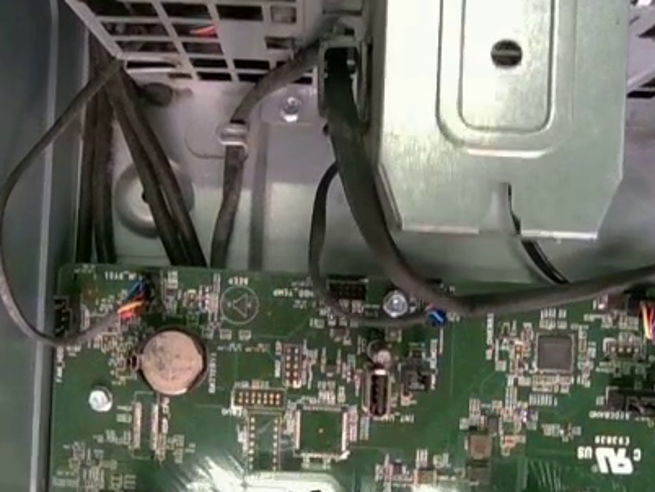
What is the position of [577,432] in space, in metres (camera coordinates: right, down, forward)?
(0.080, 0.060, 0.210)

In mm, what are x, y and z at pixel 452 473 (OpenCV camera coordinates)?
(40, 73, 208)

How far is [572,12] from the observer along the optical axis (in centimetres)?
13.1

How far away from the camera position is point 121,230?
0.224m

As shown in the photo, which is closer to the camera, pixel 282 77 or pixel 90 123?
pixel 282 77

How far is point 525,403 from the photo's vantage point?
210mm

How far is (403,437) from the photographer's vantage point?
208 millimetres

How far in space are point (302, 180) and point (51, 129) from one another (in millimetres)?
83

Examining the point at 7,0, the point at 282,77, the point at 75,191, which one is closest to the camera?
the point at 7,0

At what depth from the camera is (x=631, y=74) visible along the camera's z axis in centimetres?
19.5

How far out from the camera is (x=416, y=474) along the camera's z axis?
0.681ft

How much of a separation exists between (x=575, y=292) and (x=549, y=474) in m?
0.060

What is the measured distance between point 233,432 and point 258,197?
0.261ft

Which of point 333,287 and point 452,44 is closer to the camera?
point 452,44

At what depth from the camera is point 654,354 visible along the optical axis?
8.36 inches

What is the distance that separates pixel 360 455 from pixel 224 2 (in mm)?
141

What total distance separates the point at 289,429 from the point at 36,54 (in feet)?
0.460

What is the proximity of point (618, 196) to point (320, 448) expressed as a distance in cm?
13.4

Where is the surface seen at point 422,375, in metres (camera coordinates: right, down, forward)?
(0.029, 0.040, 0.199)

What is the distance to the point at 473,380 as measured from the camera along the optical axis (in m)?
0.210

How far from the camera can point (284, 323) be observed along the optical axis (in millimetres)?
208

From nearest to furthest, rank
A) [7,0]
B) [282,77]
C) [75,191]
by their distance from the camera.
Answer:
[7,0]
[282,77]
[75,191]

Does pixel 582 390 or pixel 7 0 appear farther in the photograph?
pixel 582 390
